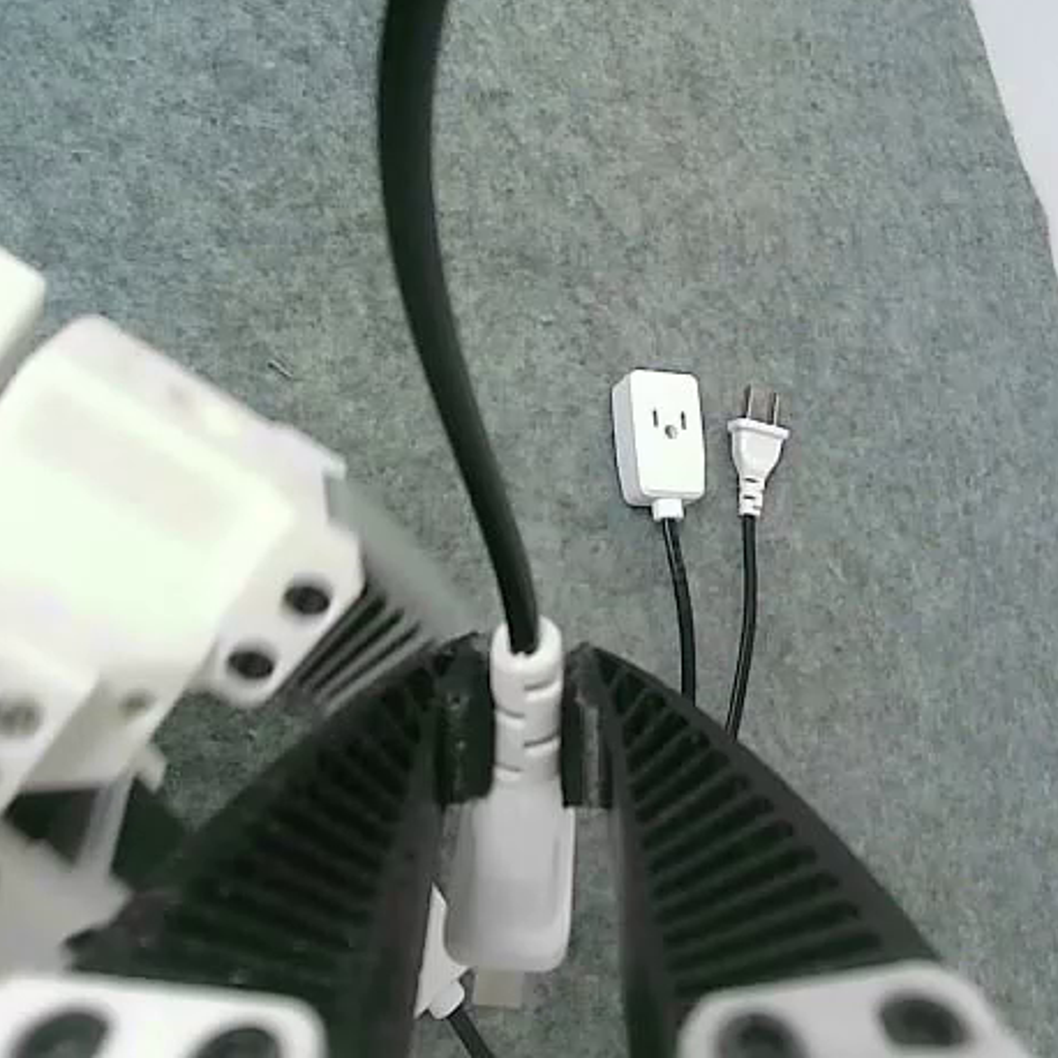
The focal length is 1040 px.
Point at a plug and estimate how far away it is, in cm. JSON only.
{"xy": [659, 405], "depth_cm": 39.5}
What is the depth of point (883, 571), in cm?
44.6
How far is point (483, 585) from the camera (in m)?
0.37
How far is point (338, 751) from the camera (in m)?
0.10
